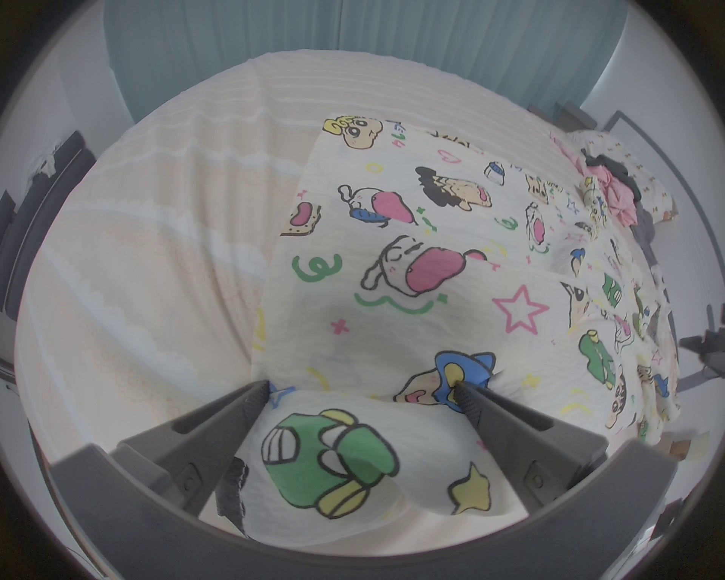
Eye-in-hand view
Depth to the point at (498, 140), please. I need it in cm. roughly 21.6 cm
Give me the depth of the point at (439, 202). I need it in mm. roughly 120 mm
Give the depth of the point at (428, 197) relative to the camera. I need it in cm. roughly 12.1 cm
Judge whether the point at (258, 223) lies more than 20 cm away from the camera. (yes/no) no
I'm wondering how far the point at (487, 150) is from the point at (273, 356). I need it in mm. roughly 303 mm
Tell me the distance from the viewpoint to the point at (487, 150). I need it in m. roughly 0.186 m
